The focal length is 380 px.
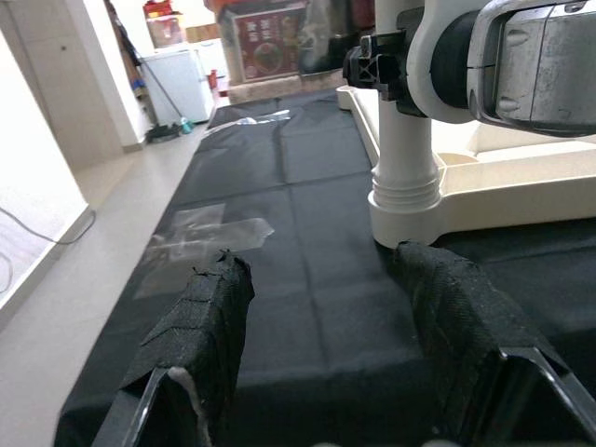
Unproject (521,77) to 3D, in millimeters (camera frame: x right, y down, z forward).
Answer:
(80, -54, 139)

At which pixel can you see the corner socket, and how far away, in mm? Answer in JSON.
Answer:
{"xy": [406, 200], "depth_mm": 270}

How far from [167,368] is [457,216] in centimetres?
26.5

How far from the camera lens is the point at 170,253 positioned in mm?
352

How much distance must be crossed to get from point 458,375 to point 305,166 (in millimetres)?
435

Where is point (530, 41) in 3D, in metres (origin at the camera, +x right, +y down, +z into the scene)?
(0.080, -0.065, 0.133)

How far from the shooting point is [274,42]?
1206 millimetres

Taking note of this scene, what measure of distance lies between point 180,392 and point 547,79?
147mm

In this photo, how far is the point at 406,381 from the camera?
0.203m

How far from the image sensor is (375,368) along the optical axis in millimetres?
208

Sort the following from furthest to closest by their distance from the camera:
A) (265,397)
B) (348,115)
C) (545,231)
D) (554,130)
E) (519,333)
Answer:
(348,115) > (545,231) > (265,397) > (554,130) > (519,333)

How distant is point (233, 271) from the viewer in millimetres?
92

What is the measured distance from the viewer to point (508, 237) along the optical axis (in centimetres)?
28.7

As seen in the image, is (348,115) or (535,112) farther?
(348,115)

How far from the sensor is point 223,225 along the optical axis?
38.5cm

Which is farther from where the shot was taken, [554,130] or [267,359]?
[267,359]

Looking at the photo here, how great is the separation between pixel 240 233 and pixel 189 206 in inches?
4.30

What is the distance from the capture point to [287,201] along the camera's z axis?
409 mm
